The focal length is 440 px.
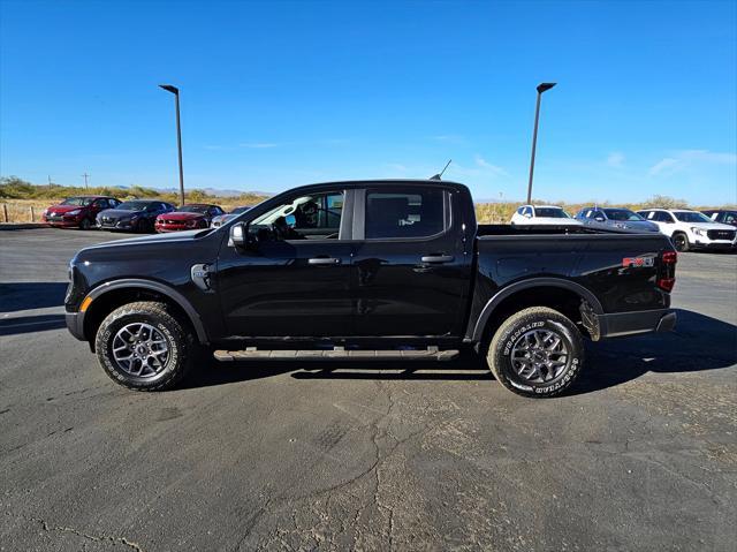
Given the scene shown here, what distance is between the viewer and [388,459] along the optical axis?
2.96 meters

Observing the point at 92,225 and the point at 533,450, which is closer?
the point at 533,450

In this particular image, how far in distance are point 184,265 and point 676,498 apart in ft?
12.8

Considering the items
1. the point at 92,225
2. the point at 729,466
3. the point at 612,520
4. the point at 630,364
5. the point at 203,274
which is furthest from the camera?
the point at 92,225

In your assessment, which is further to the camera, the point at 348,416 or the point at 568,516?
the point at 348,416

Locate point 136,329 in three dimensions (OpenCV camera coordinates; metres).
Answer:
(-2.09, 0.48, 3.93)

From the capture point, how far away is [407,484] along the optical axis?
2.71 metres

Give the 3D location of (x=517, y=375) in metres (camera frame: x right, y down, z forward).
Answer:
(1.33, 0.88, 3.88)

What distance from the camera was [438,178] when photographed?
4.34 m

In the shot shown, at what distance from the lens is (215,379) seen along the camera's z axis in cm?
424

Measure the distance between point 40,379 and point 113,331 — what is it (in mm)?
1085

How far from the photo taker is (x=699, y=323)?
630 cm

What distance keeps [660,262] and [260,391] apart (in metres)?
3.78

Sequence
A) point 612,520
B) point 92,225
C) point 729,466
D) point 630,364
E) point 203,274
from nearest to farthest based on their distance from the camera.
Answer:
point 612,520, point 729,466, point 203,274, point 630,364, point 92,225

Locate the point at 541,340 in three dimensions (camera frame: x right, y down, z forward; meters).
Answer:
(1.54, 0.57, 3.88)

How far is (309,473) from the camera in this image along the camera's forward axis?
2.81 meters

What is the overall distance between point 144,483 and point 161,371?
54.7 inches

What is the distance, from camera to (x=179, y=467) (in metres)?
2.86

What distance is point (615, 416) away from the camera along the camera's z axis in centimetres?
355

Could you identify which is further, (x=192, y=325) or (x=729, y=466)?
(x=192, y=325)

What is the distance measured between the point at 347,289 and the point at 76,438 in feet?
7.56

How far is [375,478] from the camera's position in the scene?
275 centimetres

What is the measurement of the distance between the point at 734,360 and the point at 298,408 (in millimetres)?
4777
